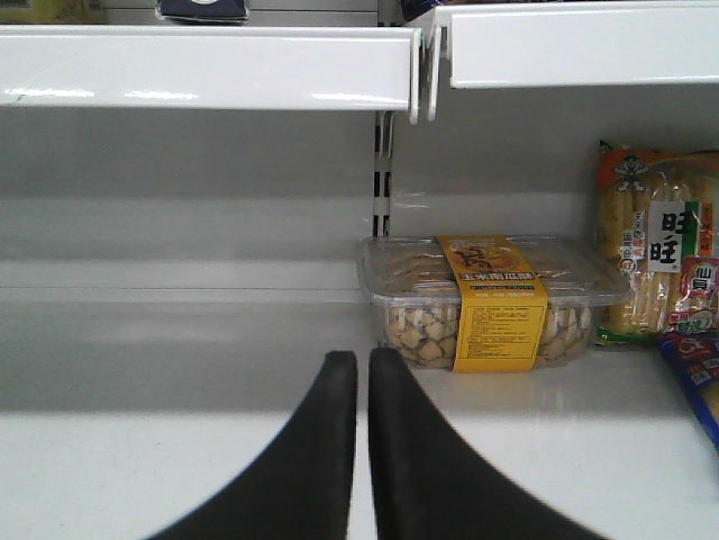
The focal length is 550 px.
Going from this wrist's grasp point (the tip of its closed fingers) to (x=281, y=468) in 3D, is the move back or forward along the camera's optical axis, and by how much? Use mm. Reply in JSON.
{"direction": "back", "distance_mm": 48}

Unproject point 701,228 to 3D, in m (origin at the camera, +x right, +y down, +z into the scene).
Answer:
(0.332, -0.021, 0.545)

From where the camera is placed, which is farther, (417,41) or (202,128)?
(202,128)

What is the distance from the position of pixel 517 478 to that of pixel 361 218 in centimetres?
31.3

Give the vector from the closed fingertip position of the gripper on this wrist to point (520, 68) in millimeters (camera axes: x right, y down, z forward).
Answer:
(59, -98, 87)

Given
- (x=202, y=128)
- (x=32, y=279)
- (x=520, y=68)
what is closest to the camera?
(x=520, y=68)

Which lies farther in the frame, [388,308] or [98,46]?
[388,308]

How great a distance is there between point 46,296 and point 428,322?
1.447 ft

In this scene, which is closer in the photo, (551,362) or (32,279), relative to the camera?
(551,362)

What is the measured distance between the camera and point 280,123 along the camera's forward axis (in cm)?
57.4

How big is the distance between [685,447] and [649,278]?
17.7 cm

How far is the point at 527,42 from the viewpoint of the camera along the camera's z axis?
0.20 m

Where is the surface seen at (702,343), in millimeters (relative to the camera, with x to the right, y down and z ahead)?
(312, 85, 511)

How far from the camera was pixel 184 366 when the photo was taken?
52.7 cm

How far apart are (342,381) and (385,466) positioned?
0.02 metres

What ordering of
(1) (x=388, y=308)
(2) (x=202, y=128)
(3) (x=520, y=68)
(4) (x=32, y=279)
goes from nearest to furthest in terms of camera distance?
1. (3) (x=520, y=68)
2. (1) (x=388, y=308)
3. (2) (x=202, y=128)
4. (4) (x=32, y=279)

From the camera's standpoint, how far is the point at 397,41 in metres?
0.22

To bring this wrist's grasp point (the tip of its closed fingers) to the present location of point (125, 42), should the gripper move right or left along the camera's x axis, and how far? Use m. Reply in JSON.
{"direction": "left", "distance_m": 0.092}

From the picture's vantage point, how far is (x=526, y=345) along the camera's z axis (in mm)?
490

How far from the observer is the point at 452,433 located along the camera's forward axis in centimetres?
8.3

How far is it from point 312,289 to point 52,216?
11.53 inches

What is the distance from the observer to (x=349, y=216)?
0.61m

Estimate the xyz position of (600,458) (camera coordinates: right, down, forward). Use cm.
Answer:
(17.7, 15.4, 41.4)

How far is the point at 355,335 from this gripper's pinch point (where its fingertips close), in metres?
0.46

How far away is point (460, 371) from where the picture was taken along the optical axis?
0.51m

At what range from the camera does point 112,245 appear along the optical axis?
0.62m

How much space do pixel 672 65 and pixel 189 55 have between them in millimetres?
184
